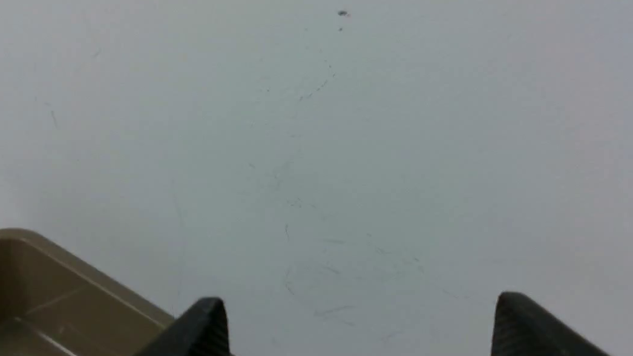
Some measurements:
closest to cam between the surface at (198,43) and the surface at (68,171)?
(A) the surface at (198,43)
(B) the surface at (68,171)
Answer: A
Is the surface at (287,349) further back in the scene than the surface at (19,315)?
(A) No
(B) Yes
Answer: A
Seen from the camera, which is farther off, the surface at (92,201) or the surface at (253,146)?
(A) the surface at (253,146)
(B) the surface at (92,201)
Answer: B
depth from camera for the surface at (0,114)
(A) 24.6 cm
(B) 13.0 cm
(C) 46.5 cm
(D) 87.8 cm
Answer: C
